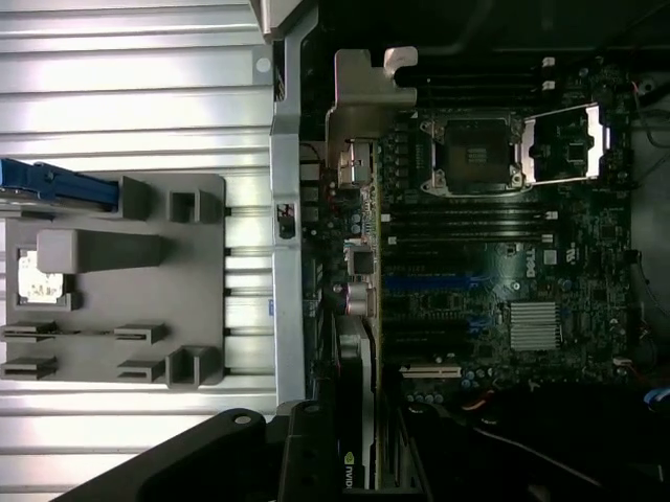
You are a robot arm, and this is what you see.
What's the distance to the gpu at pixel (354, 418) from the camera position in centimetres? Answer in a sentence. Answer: The gpu at pixel (354, 418) appears at a camera distance of 13.6 cm.
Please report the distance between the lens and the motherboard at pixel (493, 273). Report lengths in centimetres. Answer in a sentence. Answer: Looking through the camera, the motherboard at pixel (493, 273) is about 38.2 cm away.
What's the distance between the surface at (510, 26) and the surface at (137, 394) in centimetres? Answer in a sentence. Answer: The Euclidean distance from the surface at (510, 26) to the surface at (137, 394) measures 48.2 cm.
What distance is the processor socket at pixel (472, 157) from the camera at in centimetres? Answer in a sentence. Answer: By my estimate, the processor socket at pixel (472, 157) is 37.8 cm from the camera.
